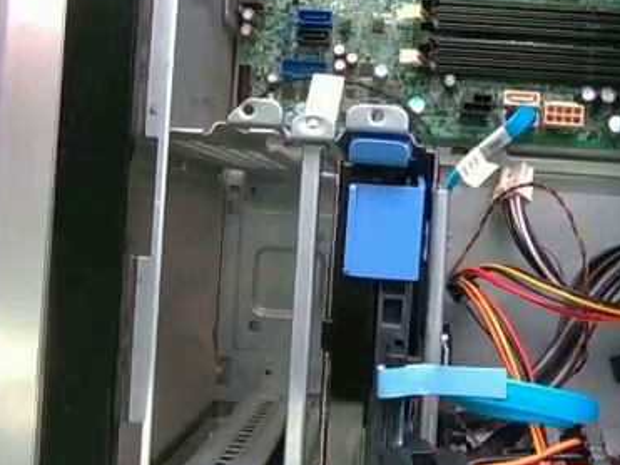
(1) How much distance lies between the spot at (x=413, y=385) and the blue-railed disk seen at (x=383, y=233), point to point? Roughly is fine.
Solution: ~42 millimeters
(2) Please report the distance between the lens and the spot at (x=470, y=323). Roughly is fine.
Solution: ~326 millimeters
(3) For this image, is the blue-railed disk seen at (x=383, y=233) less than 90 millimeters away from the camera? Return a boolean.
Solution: false
